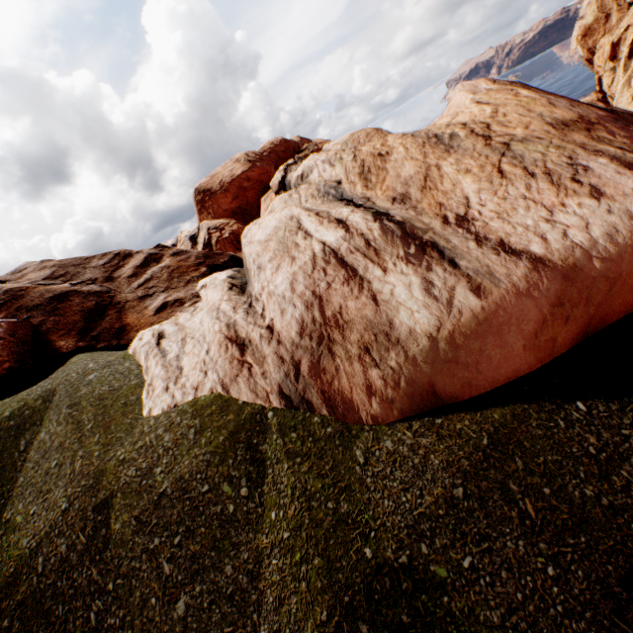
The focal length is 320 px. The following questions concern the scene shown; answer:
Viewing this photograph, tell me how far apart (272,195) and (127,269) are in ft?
98.3

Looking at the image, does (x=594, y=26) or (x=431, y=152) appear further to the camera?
(x=594, y=26)

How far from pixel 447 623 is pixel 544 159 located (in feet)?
15.5

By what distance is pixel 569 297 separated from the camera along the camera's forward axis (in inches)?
124

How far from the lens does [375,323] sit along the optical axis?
11.2 ft

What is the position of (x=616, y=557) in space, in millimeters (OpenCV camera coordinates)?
(2217, 1779, 2338)

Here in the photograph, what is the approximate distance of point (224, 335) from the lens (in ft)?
13.1

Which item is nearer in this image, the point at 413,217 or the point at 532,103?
the point at 413,217

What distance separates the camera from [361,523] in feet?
8.75

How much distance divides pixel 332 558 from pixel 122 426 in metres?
2.93

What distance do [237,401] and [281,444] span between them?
0.78m

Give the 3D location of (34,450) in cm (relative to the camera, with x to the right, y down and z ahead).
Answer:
(-366, 174, 410)

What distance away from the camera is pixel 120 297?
6.52 m

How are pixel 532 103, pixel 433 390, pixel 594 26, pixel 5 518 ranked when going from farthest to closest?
pixel 594 26 > pixel 532 103 > pixel 5 518 > pixel 433 390

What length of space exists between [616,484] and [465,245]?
2500mm

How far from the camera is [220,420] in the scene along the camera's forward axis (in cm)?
357

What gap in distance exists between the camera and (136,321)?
19.6 ft

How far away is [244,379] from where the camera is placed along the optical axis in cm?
373

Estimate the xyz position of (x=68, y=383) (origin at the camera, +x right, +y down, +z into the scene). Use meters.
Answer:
(-3.60, 0.97, 4.60)

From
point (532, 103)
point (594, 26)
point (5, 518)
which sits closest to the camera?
point (5, 518)

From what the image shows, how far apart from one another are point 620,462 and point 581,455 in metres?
0.28

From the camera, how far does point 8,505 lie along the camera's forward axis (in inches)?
149

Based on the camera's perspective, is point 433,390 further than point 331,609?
Yes
